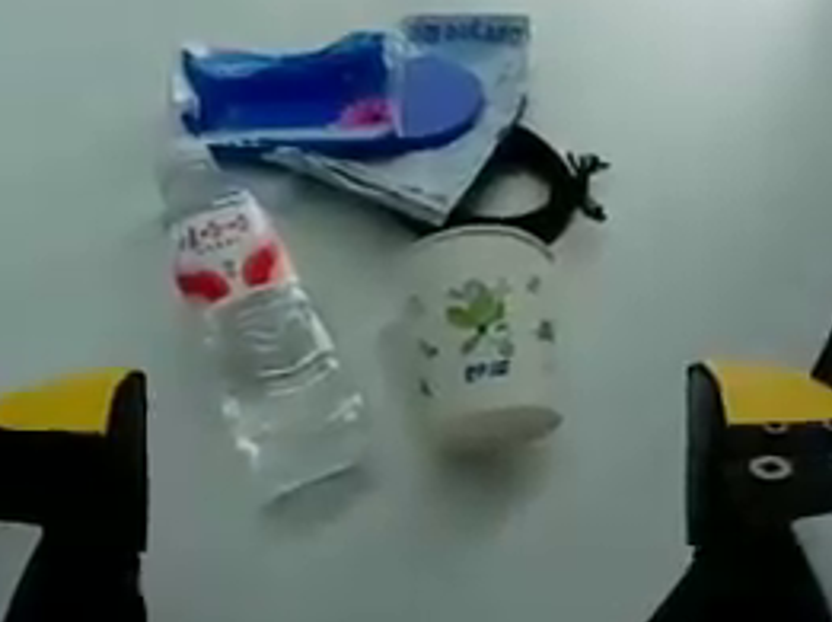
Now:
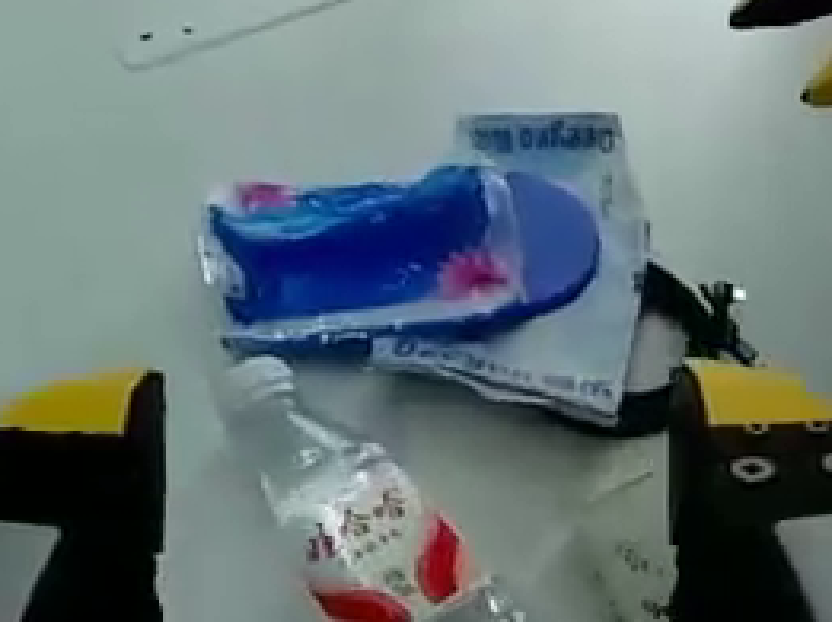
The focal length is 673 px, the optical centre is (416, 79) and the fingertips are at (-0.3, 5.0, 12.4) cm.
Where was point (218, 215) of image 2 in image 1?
[188, 57]
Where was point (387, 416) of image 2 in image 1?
[284, 207]
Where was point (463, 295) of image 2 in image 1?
[356, 126]
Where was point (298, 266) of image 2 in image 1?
[241, 97]
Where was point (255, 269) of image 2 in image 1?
[209, 97]
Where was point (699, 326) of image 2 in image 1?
[560, 183]
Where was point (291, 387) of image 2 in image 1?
[207, 161]
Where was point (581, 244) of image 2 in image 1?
[464, 104]
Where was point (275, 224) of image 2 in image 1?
[229, 66]
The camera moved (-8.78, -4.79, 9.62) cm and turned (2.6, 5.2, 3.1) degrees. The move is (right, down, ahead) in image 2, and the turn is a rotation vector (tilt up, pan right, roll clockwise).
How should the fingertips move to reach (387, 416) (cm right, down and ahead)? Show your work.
Same point in image 1: (284, 207)
Lens distortion: too large to triangulate
Depth by eye ~ 25.5 cm
Right of the camera ~ -1.2 cm
Down from the camera ~ 14.0 cm
Offset = (right, down, depth) - fingertips = (-1.2, 14.0, 25.5) - (-0.3, 5.0, 12.4) = (-0.9, 9.0, 13.1) cm
Would closing now pinch that exact spot? no
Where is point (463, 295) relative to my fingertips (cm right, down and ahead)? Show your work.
Same point in image 1: (356, 126)
Lens distortion: small
With the camera's turn undone = (356, 126) rotated by (-2.6, -5.2, -3.1) degrees = (297, 162)
Parallax in x = 297 - 463 = -166 px
Pixels from centre = 297 - 416 = -119 px
Depth = (focal length * move right - pixels from centre * move ahead) / parallax = (673 * (-8.78) - (-119) * 9.62) / (-166) = (-5908.94 - (-1144.78)) / (-166) = -4764.16 / (-166) = 28.7 cm
Right of the camera ~ 2.1 cm
Down from the camera ~ 9.5 cm
Offset = (right, down, depth) - fingertips = (2.1, 9.5, 28.7) - (-0.3, 5.0, 12.4) = (2.4, 4.5, 16.3) cm
Would closing now pinch that exact spot? no
